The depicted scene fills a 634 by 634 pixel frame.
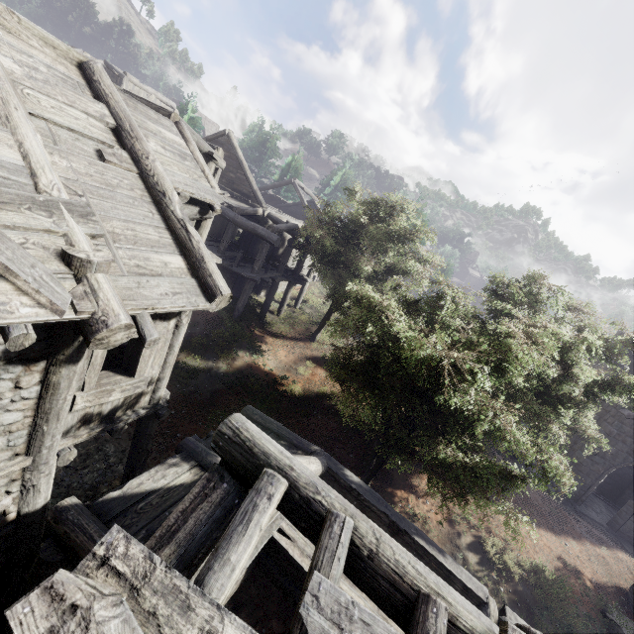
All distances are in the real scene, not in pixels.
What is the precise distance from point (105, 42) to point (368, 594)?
293 ft

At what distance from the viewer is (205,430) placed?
1148cm

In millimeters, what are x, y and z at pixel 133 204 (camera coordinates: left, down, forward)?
(3351, -2051, 5781)

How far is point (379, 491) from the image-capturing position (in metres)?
11.4

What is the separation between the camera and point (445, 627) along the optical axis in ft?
7.16

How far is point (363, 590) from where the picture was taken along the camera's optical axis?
8.13 feet

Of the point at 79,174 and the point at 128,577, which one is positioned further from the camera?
the point at 79,174

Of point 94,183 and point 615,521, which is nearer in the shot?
point 94,183

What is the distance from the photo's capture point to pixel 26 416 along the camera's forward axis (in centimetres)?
450

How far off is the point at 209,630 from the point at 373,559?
1.24 m

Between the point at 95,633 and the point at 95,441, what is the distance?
33.7ft

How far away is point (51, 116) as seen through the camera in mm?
5297

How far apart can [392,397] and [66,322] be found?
7.16m

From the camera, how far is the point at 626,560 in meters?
13.9

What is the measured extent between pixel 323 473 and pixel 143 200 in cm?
679

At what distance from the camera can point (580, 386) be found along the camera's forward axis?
933 cm

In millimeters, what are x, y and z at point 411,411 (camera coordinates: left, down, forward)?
(-2681, 2681, 8984)

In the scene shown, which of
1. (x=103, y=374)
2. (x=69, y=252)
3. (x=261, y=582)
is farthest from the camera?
(x=261, y=582)

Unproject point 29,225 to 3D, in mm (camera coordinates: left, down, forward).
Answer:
(3560, -1134, 3922)

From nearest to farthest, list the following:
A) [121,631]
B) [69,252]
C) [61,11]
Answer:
[121,631] → [69,252] → [61,11]

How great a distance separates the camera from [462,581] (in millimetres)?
6469

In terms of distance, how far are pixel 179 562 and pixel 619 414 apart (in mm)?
22136

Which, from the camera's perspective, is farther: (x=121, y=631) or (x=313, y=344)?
(x=313, y=344)
